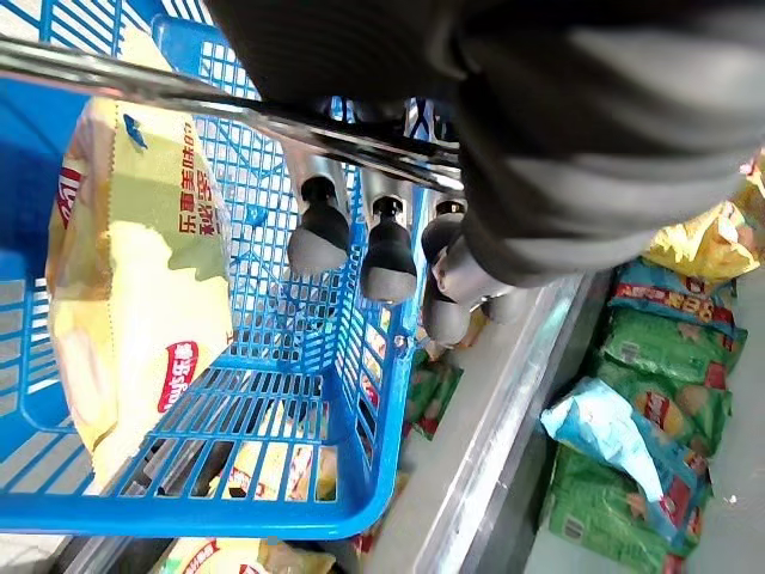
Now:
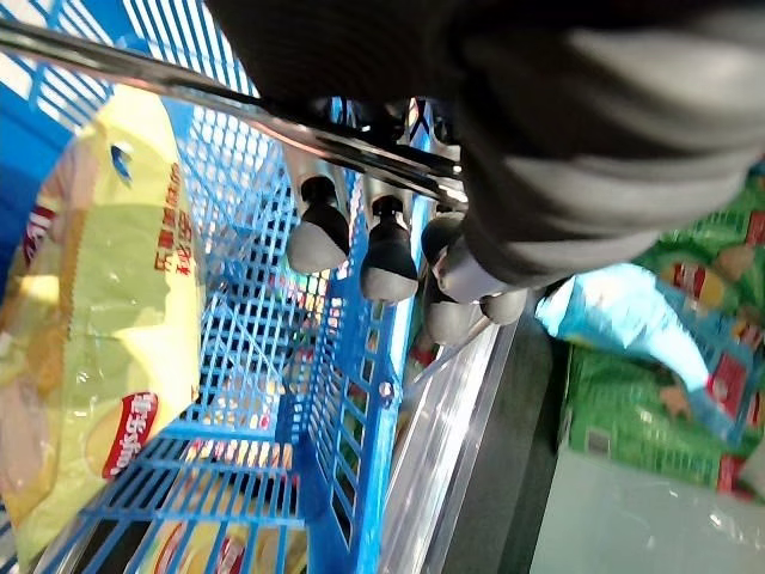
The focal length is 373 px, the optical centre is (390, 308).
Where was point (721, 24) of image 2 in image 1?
on the gripper
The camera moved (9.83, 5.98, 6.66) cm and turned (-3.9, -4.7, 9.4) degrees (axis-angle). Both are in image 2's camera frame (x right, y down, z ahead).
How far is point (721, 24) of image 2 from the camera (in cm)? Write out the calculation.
Match in image 1: it moves with the camera, so can't triangulate
Estimated depth ~ 3.8 cm
